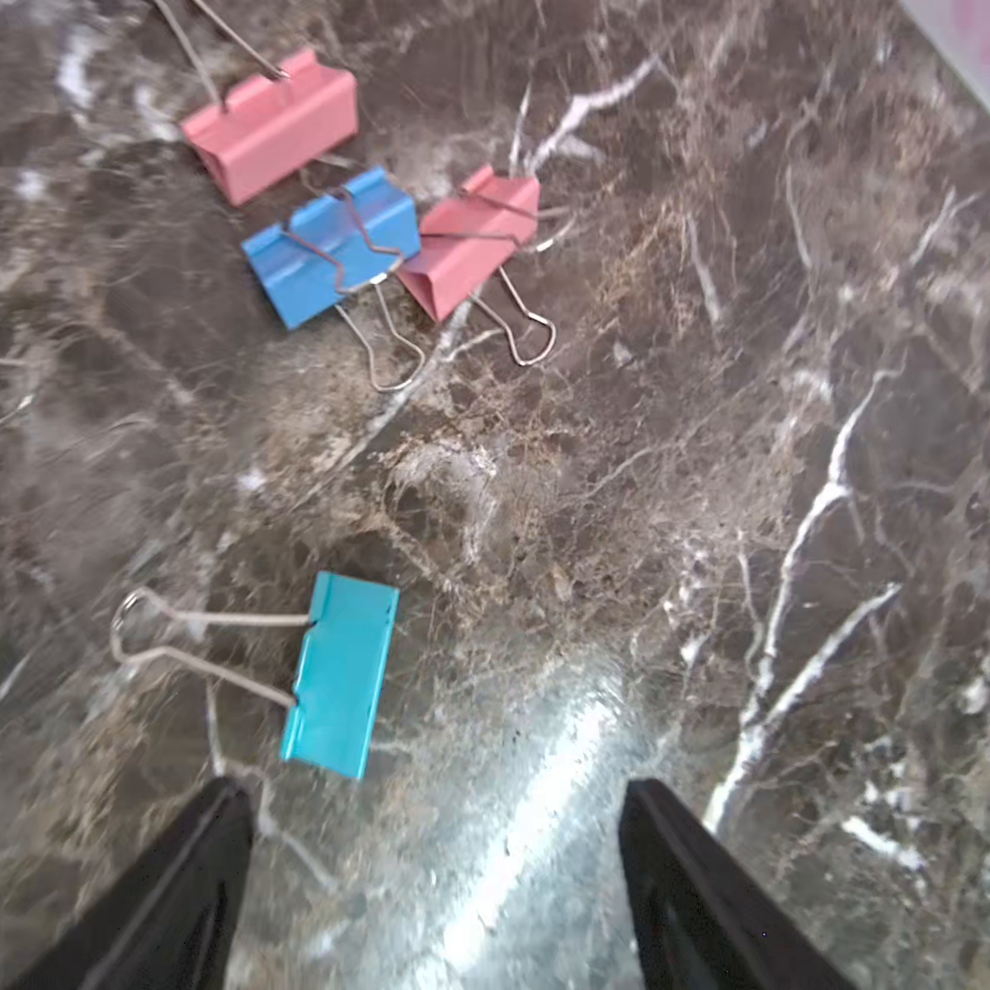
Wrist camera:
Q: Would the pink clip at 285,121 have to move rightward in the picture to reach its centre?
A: yes
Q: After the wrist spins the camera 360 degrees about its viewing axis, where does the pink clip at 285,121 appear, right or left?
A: left
